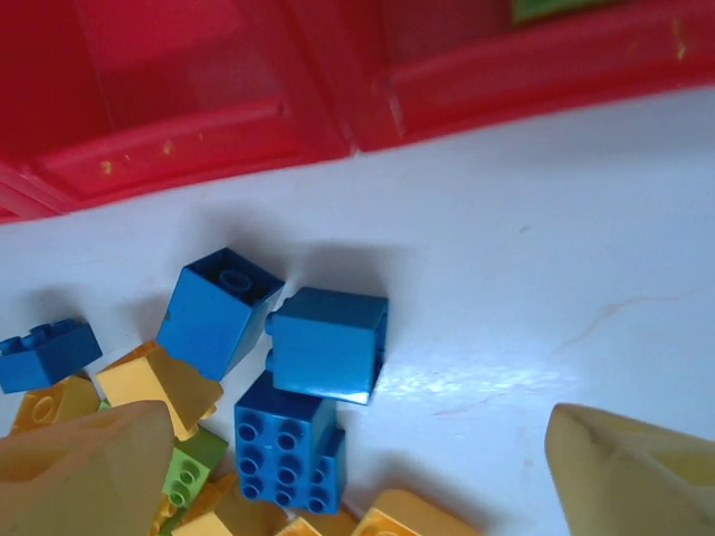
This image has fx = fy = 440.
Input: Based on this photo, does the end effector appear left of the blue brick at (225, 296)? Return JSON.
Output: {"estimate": false}
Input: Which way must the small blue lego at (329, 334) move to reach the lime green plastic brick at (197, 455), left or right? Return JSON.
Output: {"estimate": "left"}
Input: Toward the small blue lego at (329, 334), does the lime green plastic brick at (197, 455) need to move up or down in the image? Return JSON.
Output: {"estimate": "up"}
